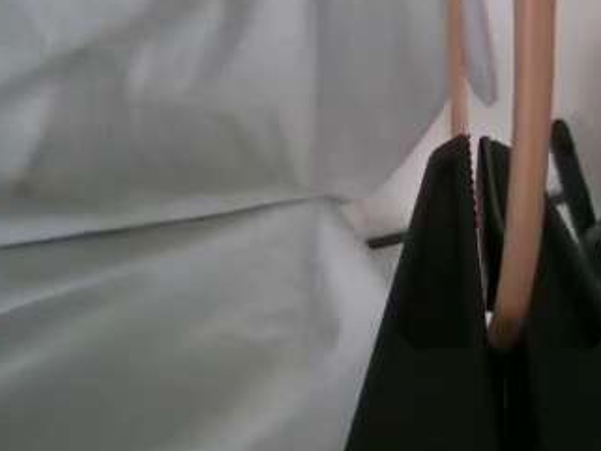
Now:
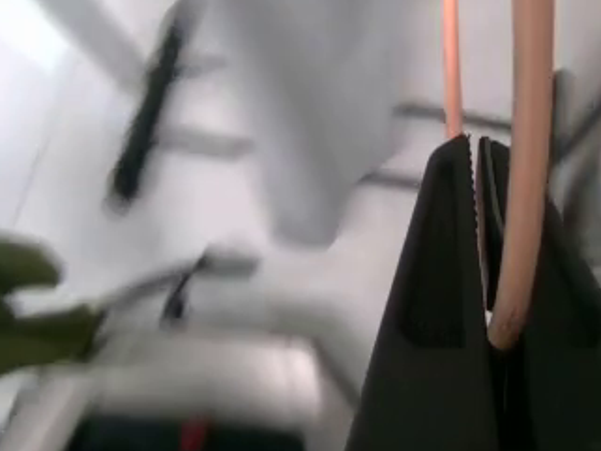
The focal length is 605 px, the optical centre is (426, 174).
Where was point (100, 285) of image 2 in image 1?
out of view
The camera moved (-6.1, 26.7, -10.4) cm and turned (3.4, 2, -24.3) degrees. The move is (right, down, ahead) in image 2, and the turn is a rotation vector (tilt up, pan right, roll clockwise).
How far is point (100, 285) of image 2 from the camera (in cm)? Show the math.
Same point in image 1: out of view, so can't triangulate
Estimated depth ≈ 100.8 cm
